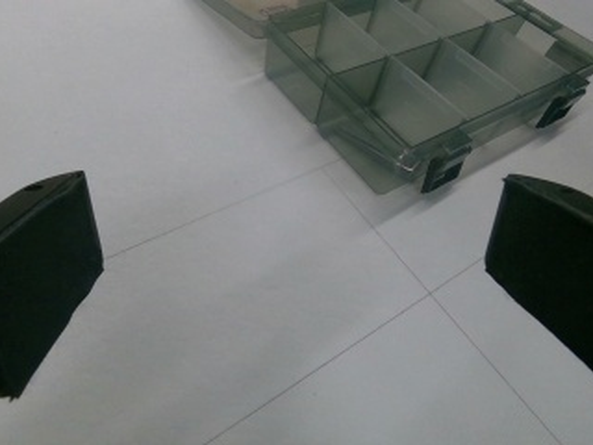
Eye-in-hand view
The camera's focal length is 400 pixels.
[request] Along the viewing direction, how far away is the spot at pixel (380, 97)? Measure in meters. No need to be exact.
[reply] 0.26 meters
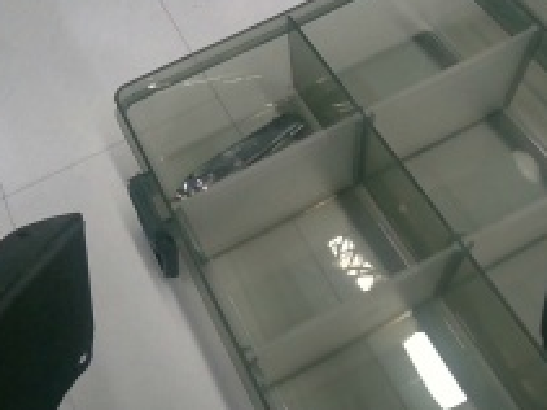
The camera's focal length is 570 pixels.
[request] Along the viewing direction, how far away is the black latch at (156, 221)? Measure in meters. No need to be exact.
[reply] 0.17 meters
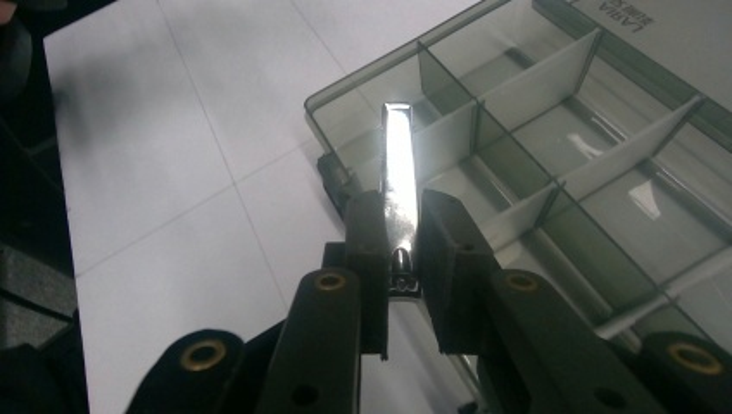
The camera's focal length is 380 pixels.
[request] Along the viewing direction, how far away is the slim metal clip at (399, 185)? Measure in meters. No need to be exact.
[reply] 0.10 meters
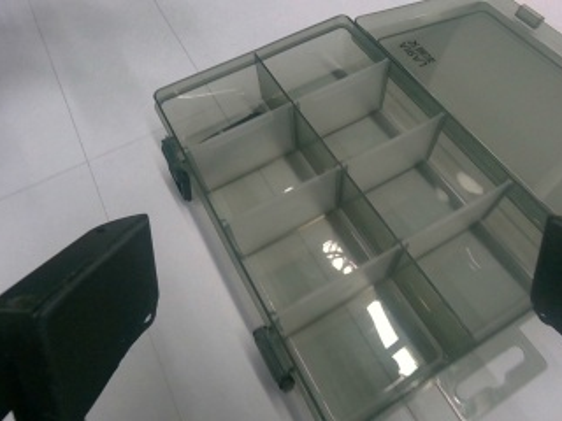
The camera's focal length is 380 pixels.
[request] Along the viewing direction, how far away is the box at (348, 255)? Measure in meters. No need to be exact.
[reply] 0.21 meters
